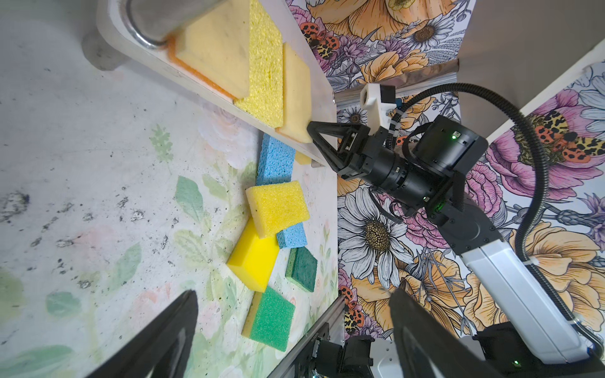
Q: Is the spot at pixel (255, 317) farther from the camera than the spot at pixel (106, 328)?
A: Yes.
Q: Tell me the distance between the camera and the spot at pixel (48, 146).
A: Approximately 14.4 cm.
Q: nearer the camera? the spot at pixel (71, 108) or the spot at pixel (216, 349)
A: The spot at pixel (71, 108).
Q: I'd like the distance from the camera to the spot at pixel (435, 244).
A: Approximately 70.7 cm.
Q: Please report the distance between the lens and the spot at pixel (138, 238).
A: Approximately 19.1 cm.
Q: What is the direct line distance between the spot at pixel (106, 328) and the spot at pixel (48, 146)?
A: Approximately 13.4 cm.
